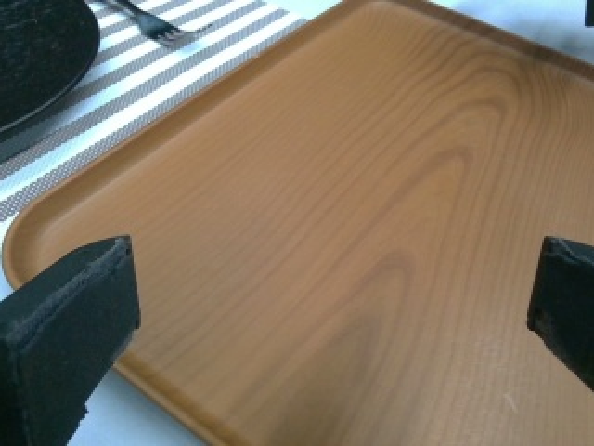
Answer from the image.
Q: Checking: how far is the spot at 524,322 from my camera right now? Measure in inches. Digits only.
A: 7.0
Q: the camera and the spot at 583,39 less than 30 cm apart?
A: Nope
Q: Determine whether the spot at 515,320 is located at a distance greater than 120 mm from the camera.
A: Yep
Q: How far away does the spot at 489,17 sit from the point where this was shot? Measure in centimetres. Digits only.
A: 38.5
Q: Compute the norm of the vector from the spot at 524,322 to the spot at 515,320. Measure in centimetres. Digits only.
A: 0.4
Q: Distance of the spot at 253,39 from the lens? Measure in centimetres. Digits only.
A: 30.4
